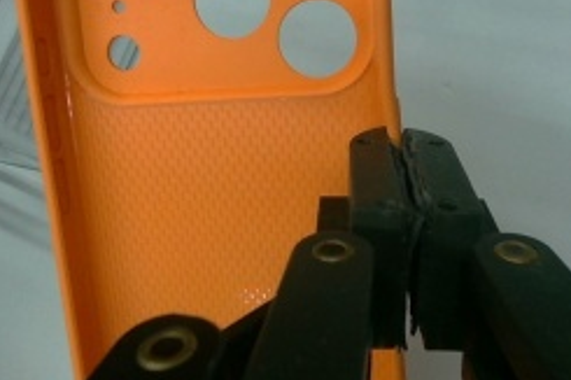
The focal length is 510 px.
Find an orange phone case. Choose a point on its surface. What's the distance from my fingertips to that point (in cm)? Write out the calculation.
Where the fingertips would meet: pixel (393, 168), depth ~ 11.2 cm
Orange phone case: pixel (194, 138), depth ~ 10.2 cm
Ahead = object depth - fingertip depth = 10.2 - 11.2 = -1.0 cm
Right of the fingertips ~ -4.1 cm
Down from the fingertips ~ -0.7 cm
Straight-line distance = sqrt(ahead**2 + right**2 + down**2) = sqrt((-1.0)**2 + (-4.1)**2 + (-0.7)**2) = 4.3 cm
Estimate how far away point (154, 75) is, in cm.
10.1
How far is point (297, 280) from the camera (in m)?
0.06
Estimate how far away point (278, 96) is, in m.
0.10
